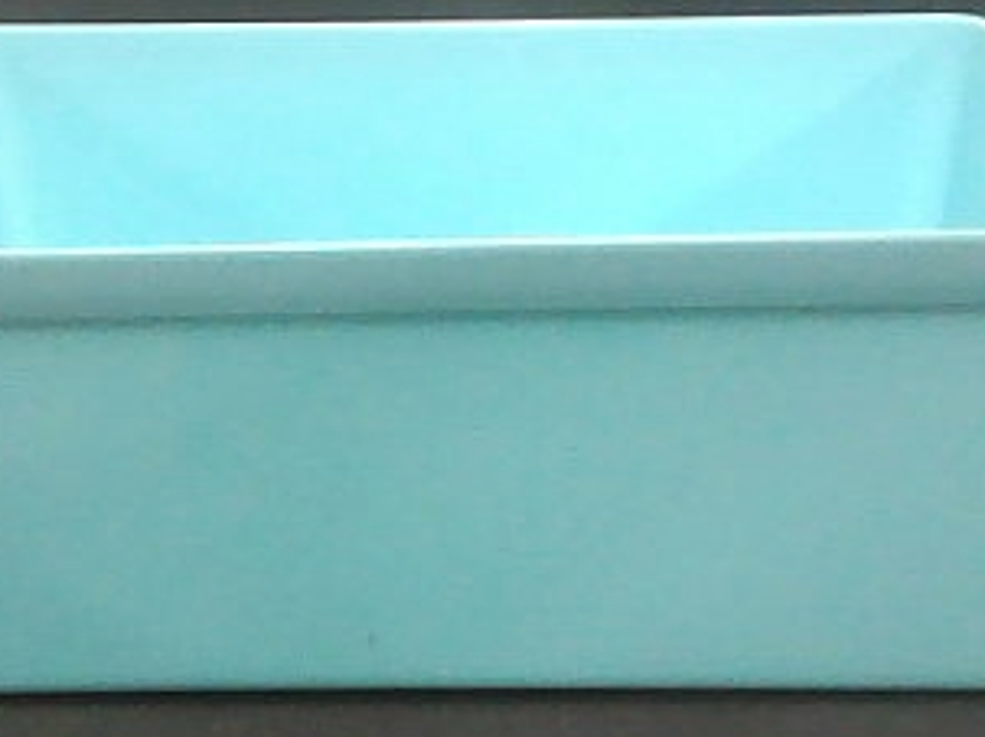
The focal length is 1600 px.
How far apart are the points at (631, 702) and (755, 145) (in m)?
0.245
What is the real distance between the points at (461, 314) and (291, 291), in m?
0.032
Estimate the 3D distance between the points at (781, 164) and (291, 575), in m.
0.268
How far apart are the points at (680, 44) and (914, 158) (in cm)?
8.5
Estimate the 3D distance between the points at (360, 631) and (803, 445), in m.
0.095
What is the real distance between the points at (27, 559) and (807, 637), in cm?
15.7
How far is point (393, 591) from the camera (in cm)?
32.4
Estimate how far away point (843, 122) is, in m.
0.509
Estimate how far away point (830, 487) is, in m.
0.309
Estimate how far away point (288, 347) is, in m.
0.301
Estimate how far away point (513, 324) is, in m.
0.297
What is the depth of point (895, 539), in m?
0.315
